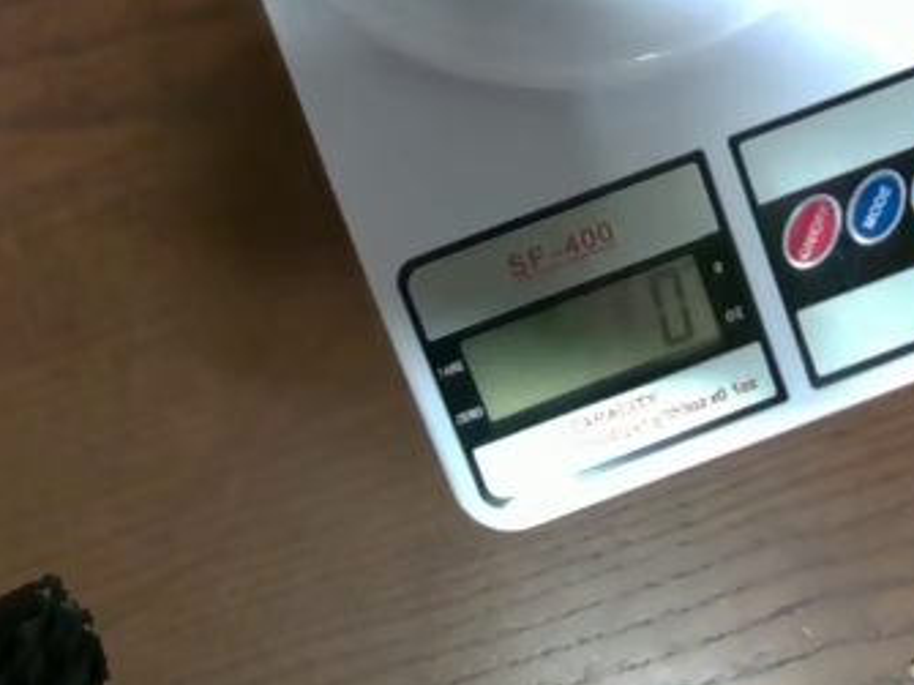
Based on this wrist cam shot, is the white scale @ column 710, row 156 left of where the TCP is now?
nope

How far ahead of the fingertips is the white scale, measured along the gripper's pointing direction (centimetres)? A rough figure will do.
11 centimetres

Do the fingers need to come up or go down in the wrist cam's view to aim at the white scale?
up

